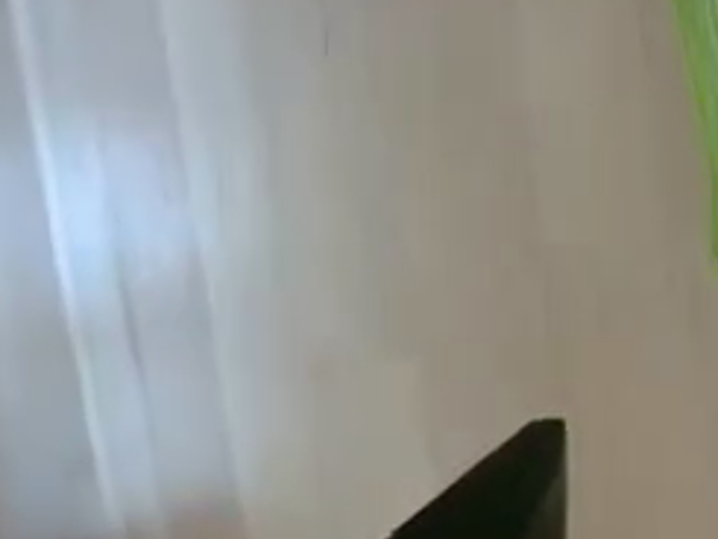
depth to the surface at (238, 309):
323 mm
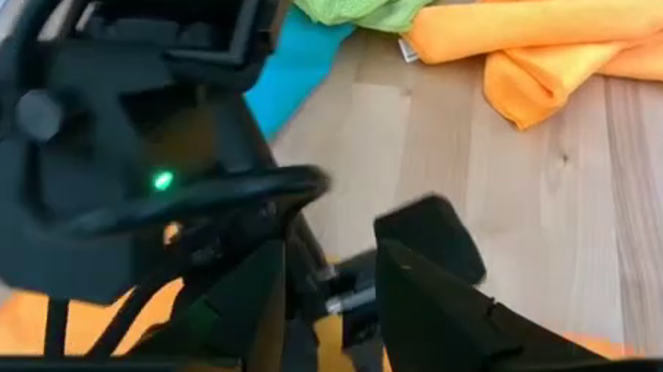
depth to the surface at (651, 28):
376 mm
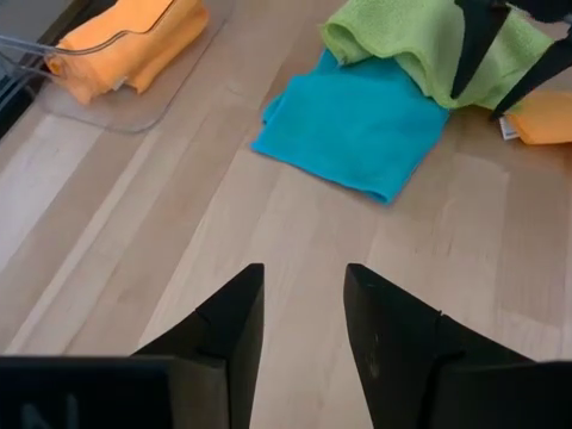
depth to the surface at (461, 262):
303 mm
